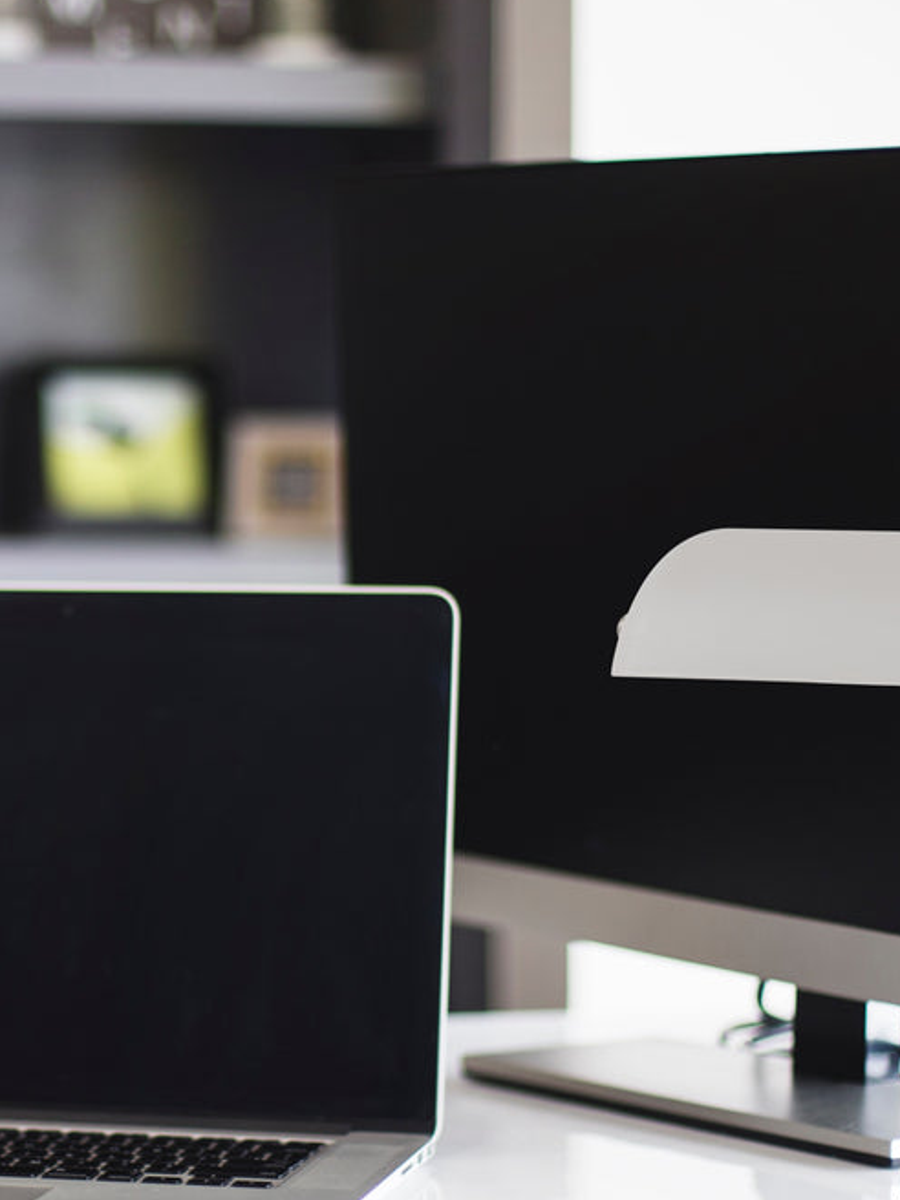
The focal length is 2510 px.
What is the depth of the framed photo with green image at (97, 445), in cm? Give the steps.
Edge pixels: (0, 454), (220, 454)
Real size: about 22.9 cm
Size in the image = 220 - 0 = 220 px
Distance from the camera = focal length * real size / size in the image = 2510 * 22.9 / 220 = 261.3 cm
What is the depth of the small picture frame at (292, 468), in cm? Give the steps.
Edge pixels: (284, 413), (284, 540)
Real size: about 13.1 cm
Size in the image = 540 - 413 = 127 px
Distance from the camera = focal length * real size / size in the image = 2510 * 13.1 / 127 = 258.9 cm
